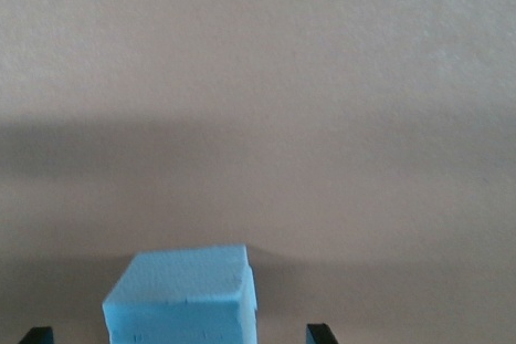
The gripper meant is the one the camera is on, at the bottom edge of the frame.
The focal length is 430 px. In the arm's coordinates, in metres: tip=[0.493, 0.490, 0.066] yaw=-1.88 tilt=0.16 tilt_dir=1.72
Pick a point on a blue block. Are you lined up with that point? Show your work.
Blue block: pixel (186, 336)
Spot straight below the gripper: (181, 334)
Offset right in the picture ≈ 0.003 m
Offset up in the picture ≈ 0.001 m
Picture right, in the arm's axes = (cos(yaw), sin(yaw)) = (cos(-1.88), sin(-1.88)) = (-0.304, -0.953)
Picture up, in the arm's axes = (-sin(yaw), cos(yaw)) = (0.953, -0.304)
Move = offset right · picture right + offset up · picture up = 0.003 · (-0.304, -0.953) + 0.001 · (0.953, -0.304) = (0.000, -0.003) m
New position = tip + move = (0.493, 0.490) + (0.000, -0.003) = (0.493, 0.487) m
Distance to move = √(0.000² + (-0.003)²) = 0.003 m
Lined up (within 0.02 m)? 0.003 < 0.02, so yes
